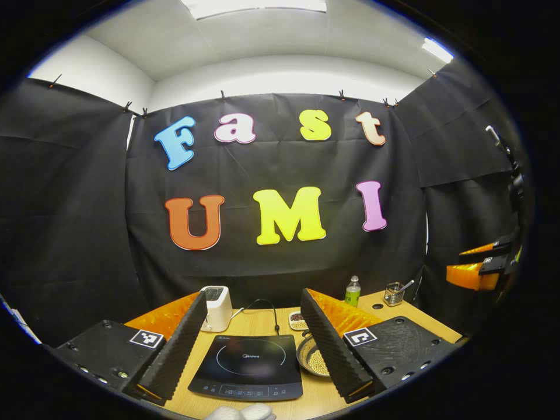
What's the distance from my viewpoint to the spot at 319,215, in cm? Somewhere near 88.9cm.
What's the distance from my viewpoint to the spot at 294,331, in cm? Somewhere near 55.5cm.
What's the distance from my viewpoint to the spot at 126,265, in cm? Somewhere near 66.1cm.
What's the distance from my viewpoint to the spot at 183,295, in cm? Somewhere near 76.0cm.
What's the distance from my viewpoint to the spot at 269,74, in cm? Somewhere near 108.1cm.
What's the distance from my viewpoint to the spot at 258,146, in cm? Somewhere near 88.9cm.
